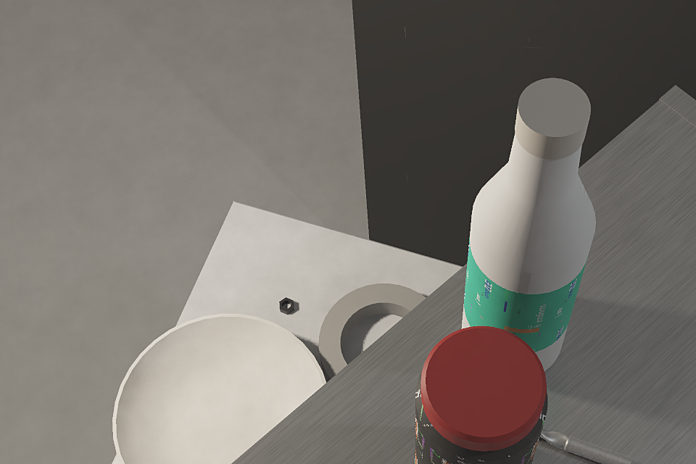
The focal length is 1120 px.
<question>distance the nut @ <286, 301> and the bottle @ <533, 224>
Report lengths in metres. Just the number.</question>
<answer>0.543</answer>
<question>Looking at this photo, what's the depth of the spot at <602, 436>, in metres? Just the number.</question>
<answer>0.634</answer>
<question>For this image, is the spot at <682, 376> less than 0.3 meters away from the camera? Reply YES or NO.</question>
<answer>NO</answer>
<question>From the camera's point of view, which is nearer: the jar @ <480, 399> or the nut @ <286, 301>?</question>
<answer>jar</answer>
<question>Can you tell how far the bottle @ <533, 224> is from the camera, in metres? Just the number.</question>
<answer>0.513</answer>
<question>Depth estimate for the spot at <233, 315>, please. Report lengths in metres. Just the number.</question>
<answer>0.988</answer>
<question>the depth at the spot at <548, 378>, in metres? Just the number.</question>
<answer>0.653</answer>
